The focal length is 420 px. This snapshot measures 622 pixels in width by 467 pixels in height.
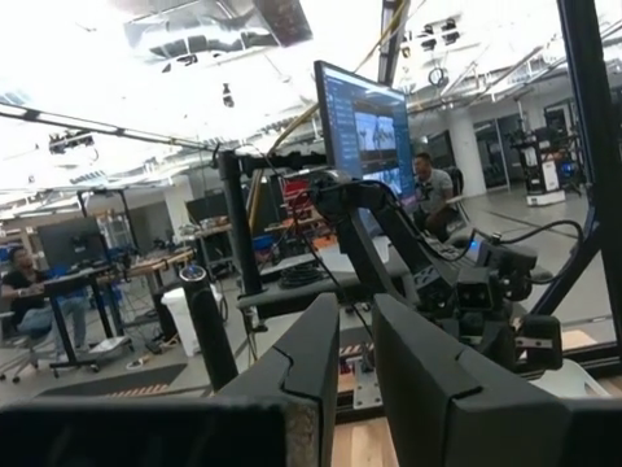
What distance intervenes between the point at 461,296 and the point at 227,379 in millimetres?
1710

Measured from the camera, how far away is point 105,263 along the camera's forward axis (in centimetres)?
424.2

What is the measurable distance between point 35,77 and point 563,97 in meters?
6.01

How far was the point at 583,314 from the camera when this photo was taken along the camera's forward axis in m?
2.69

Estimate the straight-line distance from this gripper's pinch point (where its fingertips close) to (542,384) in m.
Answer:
0.58

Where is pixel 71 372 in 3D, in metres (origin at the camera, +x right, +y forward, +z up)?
(-2.389, 4.187, -1.393)

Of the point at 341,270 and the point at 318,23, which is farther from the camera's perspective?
the point at 318,23

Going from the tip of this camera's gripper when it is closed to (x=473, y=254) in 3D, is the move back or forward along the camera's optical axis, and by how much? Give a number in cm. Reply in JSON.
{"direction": "forward", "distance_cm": 46.8}

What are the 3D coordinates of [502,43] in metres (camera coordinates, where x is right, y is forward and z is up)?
(2.319, 5.040, 2.303)

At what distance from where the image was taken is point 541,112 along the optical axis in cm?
538.8

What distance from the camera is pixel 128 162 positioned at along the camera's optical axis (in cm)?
538.4

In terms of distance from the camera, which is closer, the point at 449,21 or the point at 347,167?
the point at 347,167

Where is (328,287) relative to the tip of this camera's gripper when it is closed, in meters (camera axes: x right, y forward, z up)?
(0.033, 0.958, -0.117)

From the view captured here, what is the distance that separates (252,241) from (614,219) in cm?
82.7

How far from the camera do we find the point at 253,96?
5.08 meters

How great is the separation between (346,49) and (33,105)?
3.26 meters

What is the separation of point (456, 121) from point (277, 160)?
4759 millimetres

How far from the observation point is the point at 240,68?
4970 millimetres

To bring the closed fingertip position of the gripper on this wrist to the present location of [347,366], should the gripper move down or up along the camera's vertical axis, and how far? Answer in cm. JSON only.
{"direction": "down", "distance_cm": 26.2}

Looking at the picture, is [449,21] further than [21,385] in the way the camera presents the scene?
Yes

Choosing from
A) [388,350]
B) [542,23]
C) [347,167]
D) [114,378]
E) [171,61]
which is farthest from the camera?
[542,23]

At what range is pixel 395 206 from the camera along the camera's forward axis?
0.64m

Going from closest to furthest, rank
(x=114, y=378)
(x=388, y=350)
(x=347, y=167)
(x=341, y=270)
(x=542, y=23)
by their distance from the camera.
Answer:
(x=388, y=350), (x=347, y=167), (x=341, y=270), (x=114, y=378), (x=542, y=23)

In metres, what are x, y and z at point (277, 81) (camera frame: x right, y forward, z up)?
(-0.394, 5.045, 1.823)

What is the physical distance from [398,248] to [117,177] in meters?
5.48

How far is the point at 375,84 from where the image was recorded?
3.906ft

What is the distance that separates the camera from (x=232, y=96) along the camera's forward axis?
16.577ft
